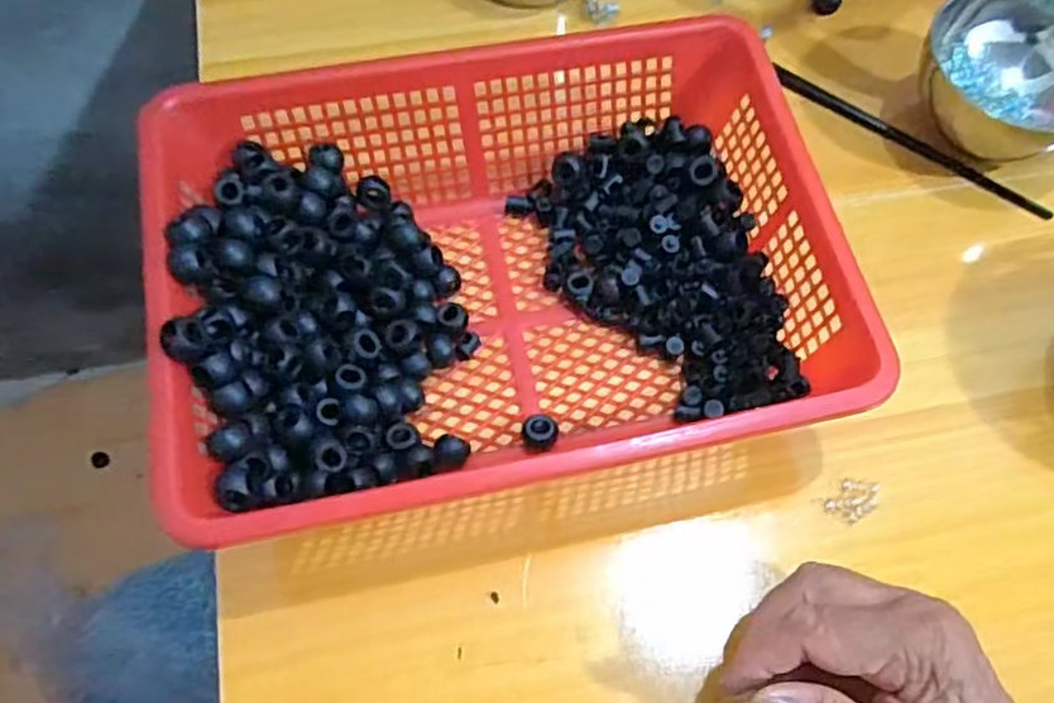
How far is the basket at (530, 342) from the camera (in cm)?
36.2
